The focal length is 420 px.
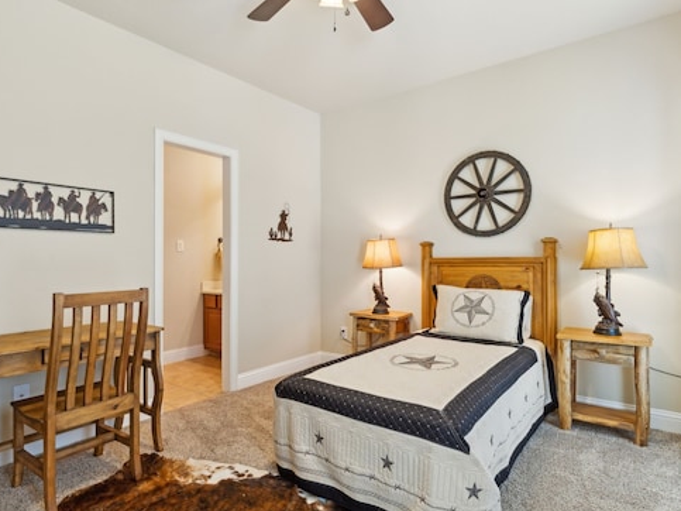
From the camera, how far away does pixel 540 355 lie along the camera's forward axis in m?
2.91

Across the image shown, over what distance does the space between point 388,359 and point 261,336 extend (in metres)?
1.77

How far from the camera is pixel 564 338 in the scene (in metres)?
2.75

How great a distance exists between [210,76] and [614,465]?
12.8 feet

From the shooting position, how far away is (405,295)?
13.2ft

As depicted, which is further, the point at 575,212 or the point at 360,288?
the point at 360,288

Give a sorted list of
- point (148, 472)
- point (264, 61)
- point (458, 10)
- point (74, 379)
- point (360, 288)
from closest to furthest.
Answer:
point (74, 379)
point (148, 472)
point (458, 10)
point (264, 61)
point (360, 288)

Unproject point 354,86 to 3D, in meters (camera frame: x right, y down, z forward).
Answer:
(0.13, -1.57, 3.88)

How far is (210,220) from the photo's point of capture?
5240 mm

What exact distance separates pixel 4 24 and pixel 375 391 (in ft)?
9.54

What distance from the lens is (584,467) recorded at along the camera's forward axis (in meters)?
2.30

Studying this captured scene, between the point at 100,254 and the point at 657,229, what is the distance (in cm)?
377

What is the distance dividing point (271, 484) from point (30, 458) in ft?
3.85

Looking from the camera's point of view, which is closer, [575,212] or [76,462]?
[76,462]

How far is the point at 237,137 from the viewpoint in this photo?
12.2 feet

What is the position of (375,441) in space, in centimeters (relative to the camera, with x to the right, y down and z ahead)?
(15, 81, 180)

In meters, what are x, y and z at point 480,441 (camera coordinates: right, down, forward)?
(0.59, 0.78, 1.76)

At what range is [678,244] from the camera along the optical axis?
2756 mm

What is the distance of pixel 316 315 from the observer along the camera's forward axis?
4.56 meters

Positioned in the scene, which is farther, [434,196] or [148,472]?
[434,196]

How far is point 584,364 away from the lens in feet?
10.1

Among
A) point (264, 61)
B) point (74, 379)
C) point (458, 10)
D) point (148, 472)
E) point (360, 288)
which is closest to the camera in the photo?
point (74, 379)

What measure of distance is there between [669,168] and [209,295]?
4547 millimetres
